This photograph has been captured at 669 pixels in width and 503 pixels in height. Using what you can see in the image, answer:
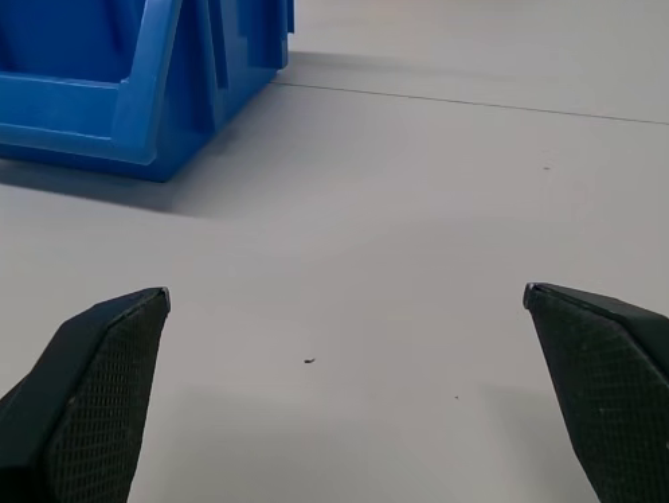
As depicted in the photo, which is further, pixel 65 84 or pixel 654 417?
pixel 65 84

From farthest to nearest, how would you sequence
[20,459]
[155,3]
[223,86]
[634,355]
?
[223,86] > [155,3] > [634,355] > [20,459]

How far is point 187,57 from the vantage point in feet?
0.652

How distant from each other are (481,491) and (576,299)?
43 millimetres

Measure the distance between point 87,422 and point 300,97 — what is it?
241mm

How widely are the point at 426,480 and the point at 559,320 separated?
4.3cm

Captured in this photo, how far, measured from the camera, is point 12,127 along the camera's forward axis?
0.184m

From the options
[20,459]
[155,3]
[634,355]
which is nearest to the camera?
[20,459]

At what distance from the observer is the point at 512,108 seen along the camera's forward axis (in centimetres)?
26.9

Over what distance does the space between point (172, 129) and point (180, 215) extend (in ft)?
0.116

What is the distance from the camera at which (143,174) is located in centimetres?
20.7

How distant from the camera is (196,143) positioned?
0.221 metres

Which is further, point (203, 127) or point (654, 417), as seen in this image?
point (203, 127)

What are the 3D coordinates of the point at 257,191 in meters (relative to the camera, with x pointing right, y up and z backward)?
(-0.030, 0.023, -0.205)

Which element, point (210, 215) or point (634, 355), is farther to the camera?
point (210, 215)

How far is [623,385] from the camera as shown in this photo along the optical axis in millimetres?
75

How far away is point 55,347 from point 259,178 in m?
0.152

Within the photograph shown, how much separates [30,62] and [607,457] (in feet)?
0.893

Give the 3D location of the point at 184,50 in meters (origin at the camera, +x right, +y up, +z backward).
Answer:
(-0.056, 0.076, -0.195)

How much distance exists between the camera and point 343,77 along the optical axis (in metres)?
0.302

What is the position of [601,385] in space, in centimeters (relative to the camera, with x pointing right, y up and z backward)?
(3.9, -2.0, -8.0)

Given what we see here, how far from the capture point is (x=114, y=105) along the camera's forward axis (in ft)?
0.581

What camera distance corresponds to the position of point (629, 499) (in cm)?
7.4
